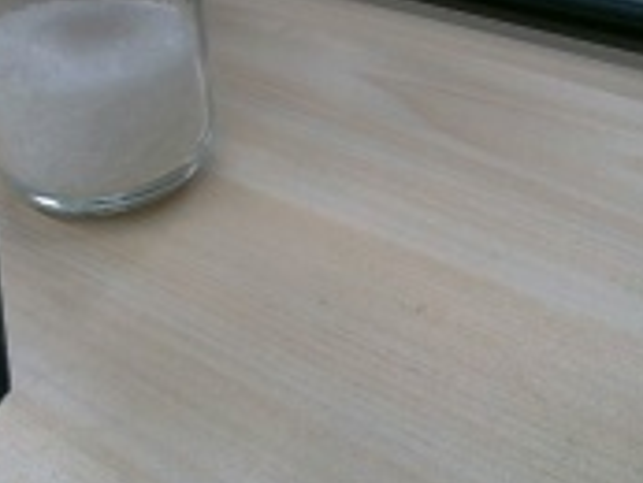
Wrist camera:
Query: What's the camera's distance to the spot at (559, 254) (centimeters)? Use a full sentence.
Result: The distance between the lens and the spot at (559, 254) is 19.6 centimeters.
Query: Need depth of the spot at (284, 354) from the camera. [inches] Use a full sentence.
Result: Looking through the camera, the spot at (284, 354) is about 6.7 inches away.
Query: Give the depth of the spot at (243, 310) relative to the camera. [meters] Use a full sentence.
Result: Seen from the camera, the spot at (243, 310) lies at a depth of 0.181 meters.
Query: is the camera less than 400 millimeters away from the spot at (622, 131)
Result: Yes
